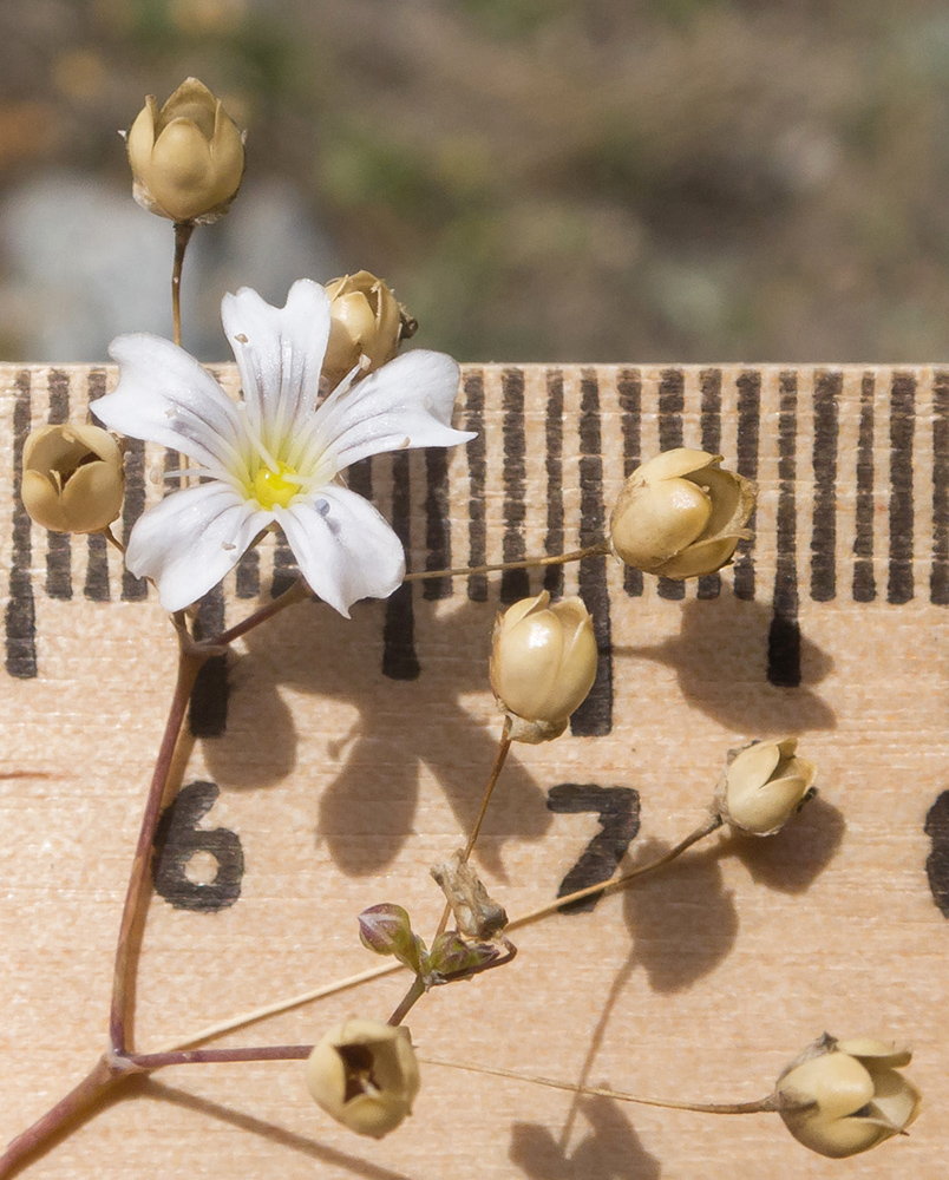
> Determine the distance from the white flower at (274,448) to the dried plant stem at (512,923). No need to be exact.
15 millimetres.
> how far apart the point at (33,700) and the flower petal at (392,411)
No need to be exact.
13 millimetres.
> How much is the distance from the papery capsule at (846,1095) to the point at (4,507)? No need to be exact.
27 millimetres.
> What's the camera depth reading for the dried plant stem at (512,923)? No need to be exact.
49 millimetres.
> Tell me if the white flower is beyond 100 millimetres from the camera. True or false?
False.
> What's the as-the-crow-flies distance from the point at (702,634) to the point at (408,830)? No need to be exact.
10 millimetres.
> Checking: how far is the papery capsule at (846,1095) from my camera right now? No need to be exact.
43 millimetres.
